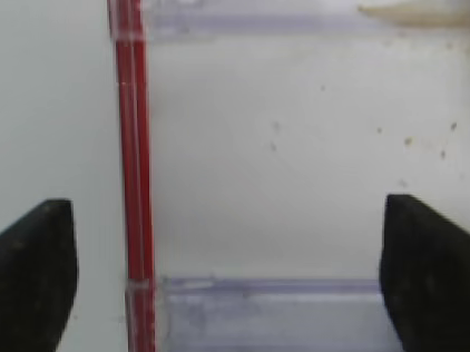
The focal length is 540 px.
tip-to-red strip at (139, 302) offset (centimetres): left: 3.7, down: 9.3, forward: 8.7
